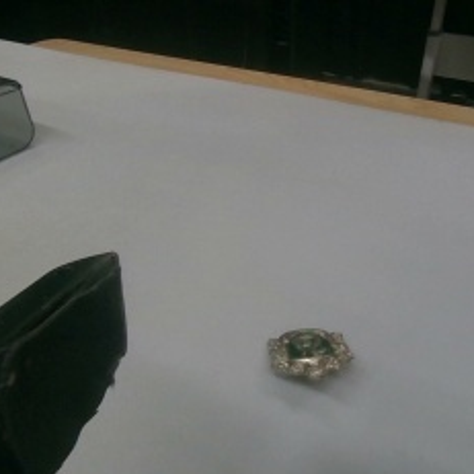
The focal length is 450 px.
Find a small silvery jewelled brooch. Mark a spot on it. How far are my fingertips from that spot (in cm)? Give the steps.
Where the fingertips would meet: pixel (327, 271), depth ≈ 11.2 cm
Small silvery jewelled brooch: pixel (310, 356), depth ≈ 18.0 cm
Ahead = object depth - fingertip depth = 18.0 - 11.2 = 6.8 cm
Right of the fingertips ≈ -0.1 cm
Down from the fingertips ≈ 3.8 cm
Distance = √(ahead² + right² + down²) = √(6.8² + (-0.1)² + 3.8²) = 7.8 cm
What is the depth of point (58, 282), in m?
0.072
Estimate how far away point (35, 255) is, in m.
0.247
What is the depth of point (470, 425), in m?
0.172
